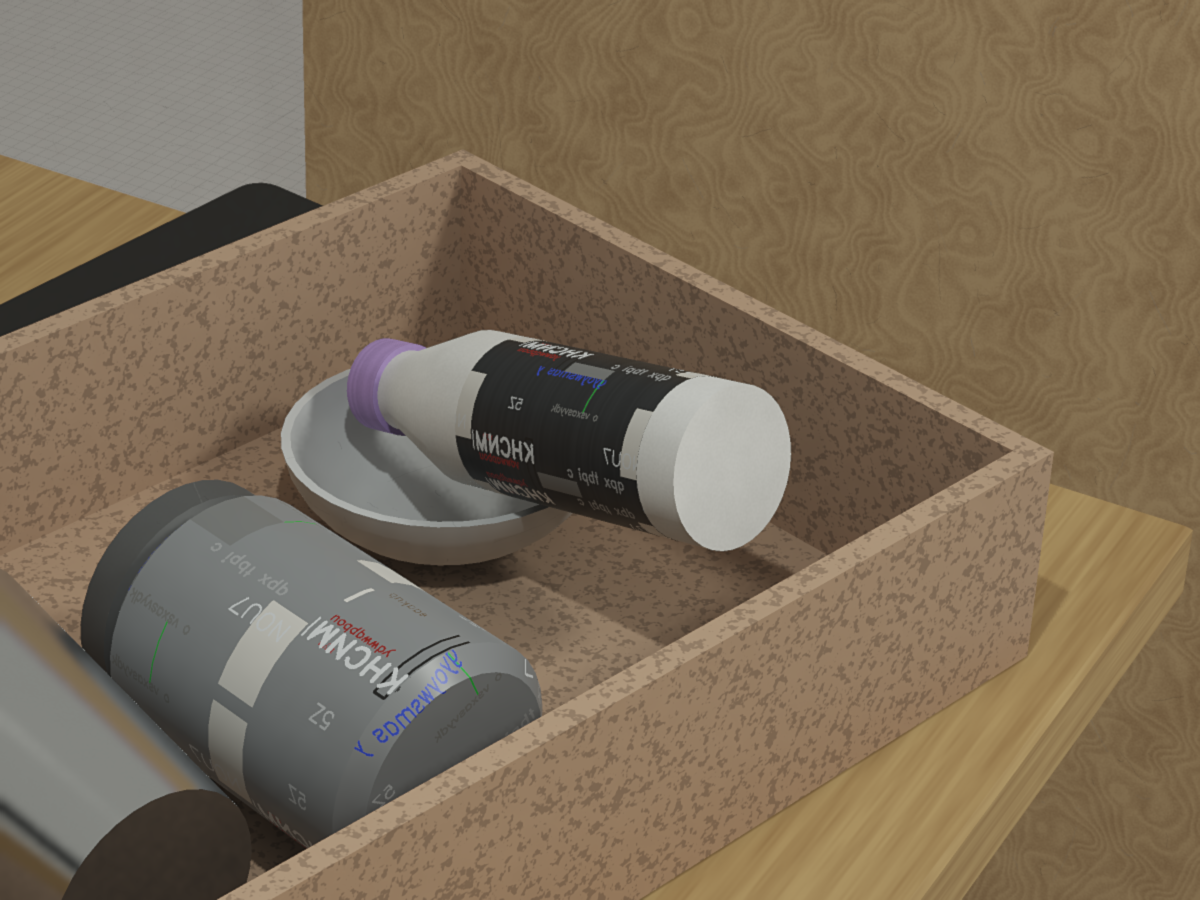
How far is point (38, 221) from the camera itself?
3.936 ft

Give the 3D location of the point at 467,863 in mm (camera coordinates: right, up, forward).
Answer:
(-34, -106, 813)

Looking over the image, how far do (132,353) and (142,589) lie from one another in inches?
5.79

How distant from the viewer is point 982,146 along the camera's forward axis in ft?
4.36

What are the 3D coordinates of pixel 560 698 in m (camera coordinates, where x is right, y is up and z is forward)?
(-0.012, -0.075, 0.951)

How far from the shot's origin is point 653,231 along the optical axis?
1436 millimetres

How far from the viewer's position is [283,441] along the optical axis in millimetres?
1008

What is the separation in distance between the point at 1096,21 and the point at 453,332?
1.065ft

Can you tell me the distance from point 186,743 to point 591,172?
608 mm

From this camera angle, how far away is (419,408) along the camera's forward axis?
0.98 m

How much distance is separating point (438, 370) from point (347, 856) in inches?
9.42

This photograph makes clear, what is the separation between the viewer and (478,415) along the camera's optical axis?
962 mm

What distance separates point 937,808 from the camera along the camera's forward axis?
92.0 centimetres

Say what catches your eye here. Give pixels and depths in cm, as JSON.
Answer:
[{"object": "bottle", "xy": [584, 432], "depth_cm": 93.0}]

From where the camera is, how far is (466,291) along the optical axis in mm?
1109

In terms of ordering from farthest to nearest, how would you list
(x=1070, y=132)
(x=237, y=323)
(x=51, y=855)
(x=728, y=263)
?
(x=728, y=263)
(x=1070, y=132)
(x=237, y=323)
(x=51, y=855)

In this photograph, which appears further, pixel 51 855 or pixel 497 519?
pixel 497 519
